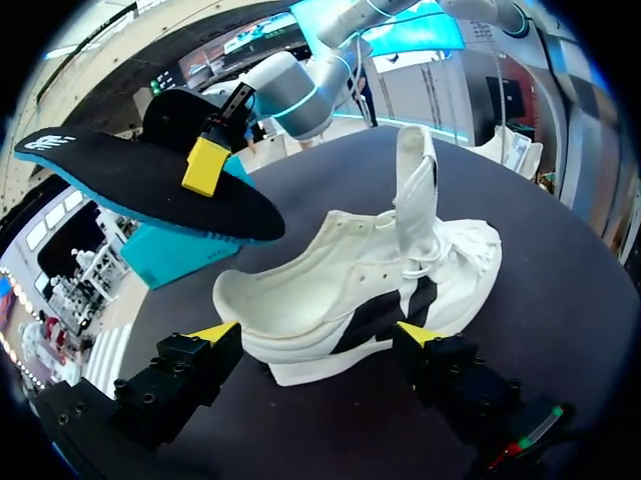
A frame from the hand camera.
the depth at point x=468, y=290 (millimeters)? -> 147
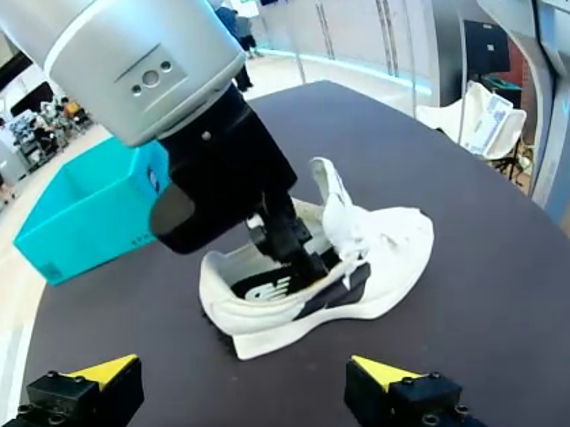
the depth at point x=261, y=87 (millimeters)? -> 4141
